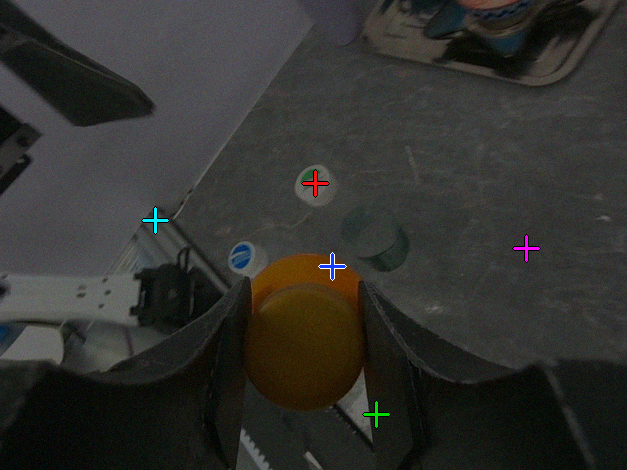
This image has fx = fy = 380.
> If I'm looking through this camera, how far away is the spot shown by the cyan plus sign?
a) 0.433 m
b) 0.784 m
b
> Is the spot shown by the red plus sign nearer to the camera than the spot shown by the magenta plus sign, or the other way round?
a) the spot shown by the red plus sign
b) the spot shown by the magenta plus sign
a
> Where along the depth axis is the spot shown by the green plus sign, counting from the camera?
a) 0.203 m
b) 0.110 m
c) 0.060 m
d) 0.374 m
b
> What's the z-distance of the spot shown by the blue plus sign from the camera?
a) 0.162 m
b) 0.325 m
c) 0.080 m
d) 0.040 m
a
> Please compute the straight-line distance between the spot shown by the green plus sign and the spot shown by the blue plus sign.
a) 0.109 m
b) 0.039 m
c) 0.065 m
c
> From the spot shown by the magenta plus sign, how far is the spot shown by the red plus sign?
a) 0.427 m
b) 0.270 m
b
